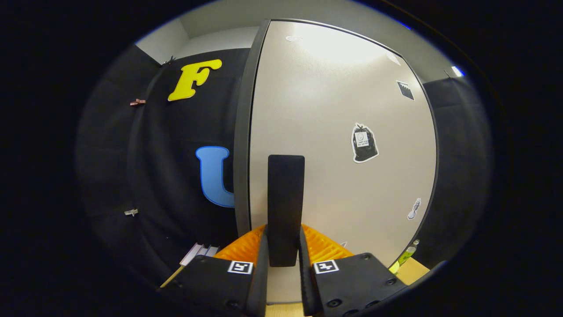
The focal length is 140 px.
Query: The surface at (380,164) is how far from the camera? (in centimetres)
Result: Around 18.3 centimetres
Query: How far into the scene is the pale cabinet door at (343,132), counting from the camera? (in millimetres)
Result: Around 172 millimetres
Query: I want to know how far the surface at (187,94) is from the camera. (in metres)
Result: Around 0.547 metres
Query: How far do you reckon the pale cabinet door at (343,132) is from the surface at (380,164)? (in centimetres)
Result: Around 8.3 centimetres
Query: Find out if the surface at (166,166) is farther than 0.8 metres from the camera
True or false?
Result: False
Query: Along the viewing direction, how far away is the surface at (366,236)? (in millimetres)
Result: Around 190 millimetres
